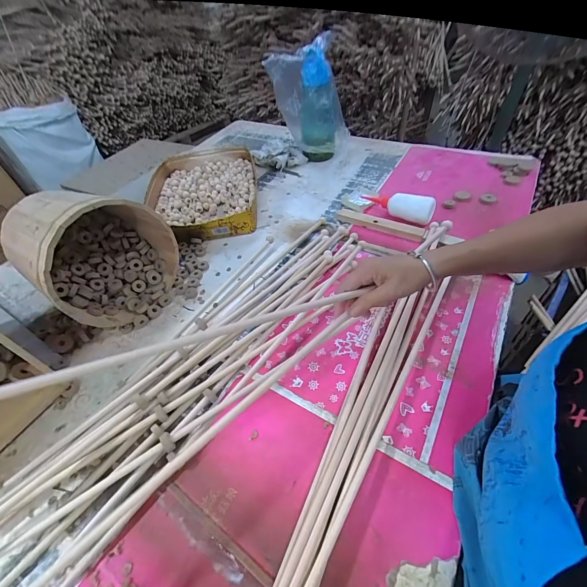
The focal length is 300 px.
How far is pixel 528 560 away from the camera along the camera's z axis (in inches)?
8.09

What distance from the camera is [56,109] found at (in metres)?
1.757

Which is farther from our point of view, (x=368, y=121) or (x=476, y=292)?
(x=368, y=121)

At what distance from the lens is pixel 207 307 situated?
0.608 metres

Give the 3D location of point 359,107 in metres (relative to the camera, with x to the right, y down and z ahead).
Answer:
(0.293, -0.829, 1.338)

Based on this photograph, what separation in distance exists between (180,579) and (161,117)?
9.285 ft

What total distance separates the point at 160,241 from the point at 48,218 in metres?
0.186

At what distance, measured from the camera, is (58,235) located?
44.6 cm

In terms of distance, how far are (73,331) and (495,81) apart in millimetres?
1656

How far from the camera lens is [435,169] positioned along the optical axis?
0.840 meters

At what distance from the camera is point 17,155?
169.8cm

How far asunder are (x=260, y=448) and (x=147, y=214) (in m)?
0.450

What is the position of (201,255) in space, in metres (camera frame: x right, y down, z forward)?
(-0.218, -0.089, 0.709)

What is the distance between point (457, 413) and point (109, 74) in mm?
2701

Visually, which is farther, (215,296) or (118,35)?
(118,35)

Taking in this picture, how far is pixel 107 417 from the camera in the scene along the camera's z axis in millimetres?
439

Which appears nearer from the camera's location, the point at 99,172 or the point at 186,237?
the point at 186,237

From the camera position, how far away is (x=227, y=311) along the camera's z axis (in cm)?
58.3

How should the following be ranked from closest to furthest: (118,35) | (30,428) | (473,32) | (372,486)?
(372,486)
(30,428)
(473,32)
(118,35)

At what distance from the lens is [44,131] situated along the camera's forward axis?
172.3cm

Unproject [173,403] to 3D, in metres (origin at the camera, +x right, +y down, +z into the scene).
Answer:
(-0.180, 0.164, 0.448)

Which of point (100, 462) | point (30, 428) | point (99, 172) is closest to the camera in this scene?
point (100, 462)

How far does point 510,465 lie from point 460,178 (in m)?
0.744
